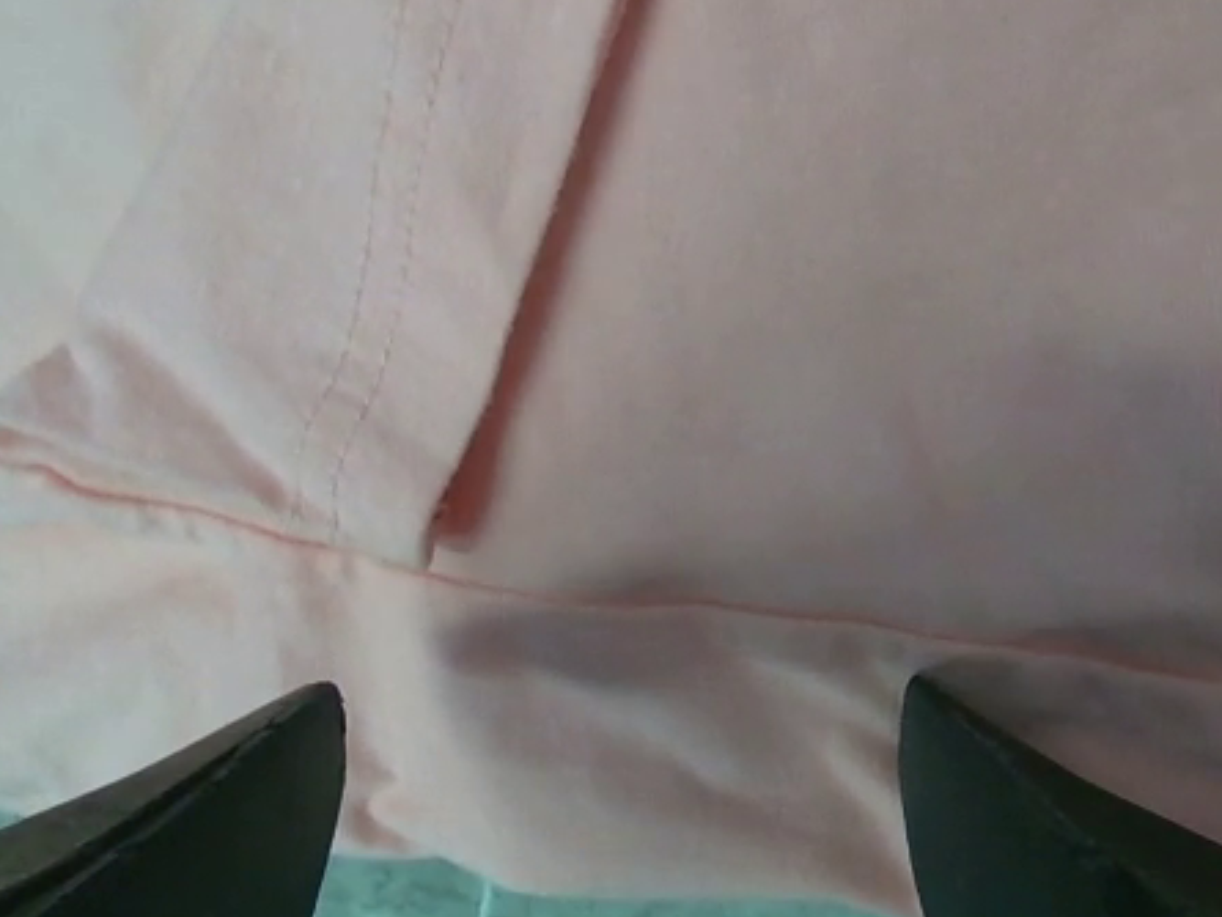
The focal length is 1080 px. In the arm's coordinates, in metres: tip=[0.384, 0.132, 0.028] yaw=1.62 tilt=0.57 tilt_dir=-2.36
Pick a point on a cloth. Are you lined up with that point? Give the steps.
Cloth: at (619, 350)
Where the gripper would land: (660, 663)
Offset right in the picture: about -0.007 m
Offset up in the picture: about 0.047 m
Picture right, in the arm's axes = (cos(yaw), sin(yaw)) = (cos(1.62), sin(1.62)) = (-0.049, 0.999)
Picture up, in the arm's axes = (-sin(yaw), cos(yaw)) = (-0.999, -0.049)
Move = offset right * picture right + offset up * picture up = -0.007 * (-0.049, 0.999) + 0.047 * (-0.999, -0.049) = (-0.047, -0.009) m
New position = tip + move = (0.384, 0.132) + (-0.047, -0.009) = (0.337, 0.123) m
Length of the move = sqrt((-0.047)^2 + (-0.009)^2) = 0.048 m
Lined up (within 0.02 m)? 0.048 >= 0.02, so no
